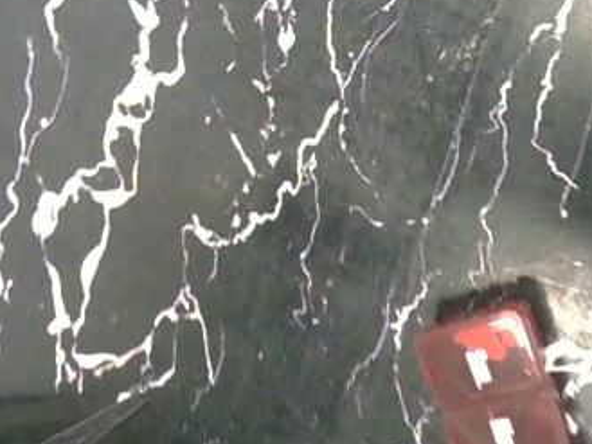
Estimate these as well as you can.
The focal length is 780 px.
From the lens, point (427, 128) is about 26.9 centimeters away.
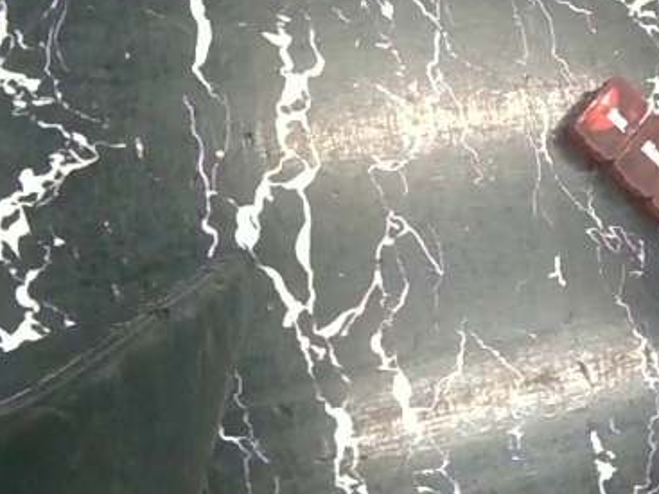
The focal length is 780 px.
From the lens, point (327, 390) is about 39.6 centimeters away.
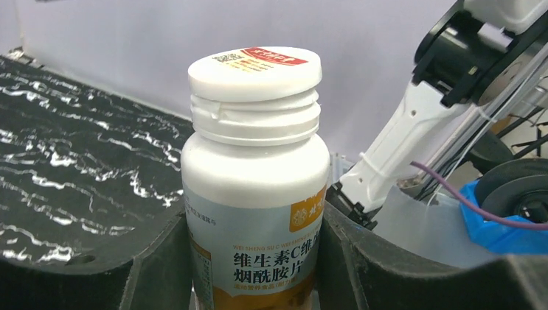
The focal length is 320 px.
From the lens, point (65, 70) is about 74.2 centimeters away.
